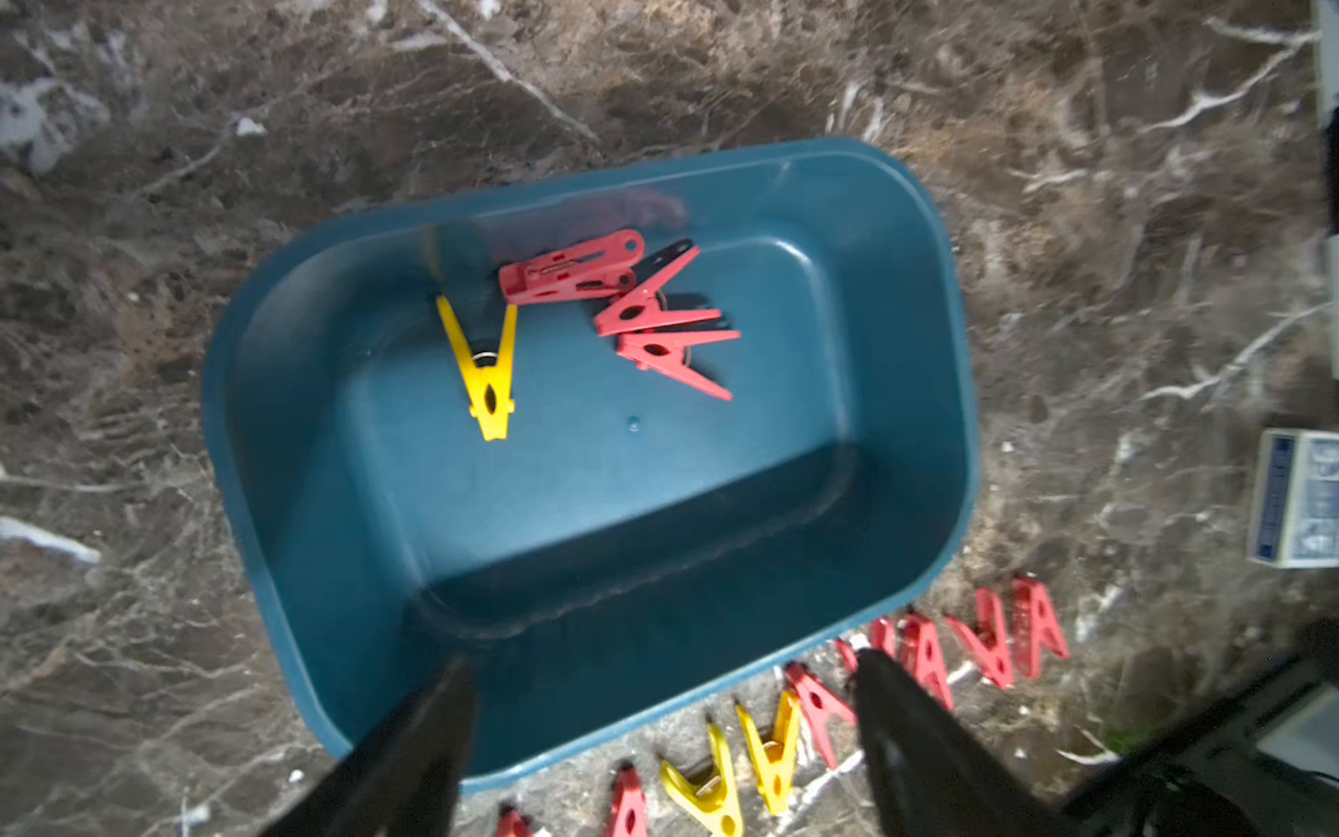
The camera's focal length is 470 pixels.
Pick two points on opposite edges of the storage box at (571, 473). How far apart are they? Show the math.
Physical size ≈ 24.6 cm
Edge pixels: (234, 536), (974, 399)
Apparent size = √((974 − 234)² + (536 − 399)²) = 753 px
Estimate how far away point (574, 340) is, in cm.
20.6
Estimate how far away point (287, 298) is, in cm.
13.0
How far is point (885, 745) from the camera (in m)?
0.083
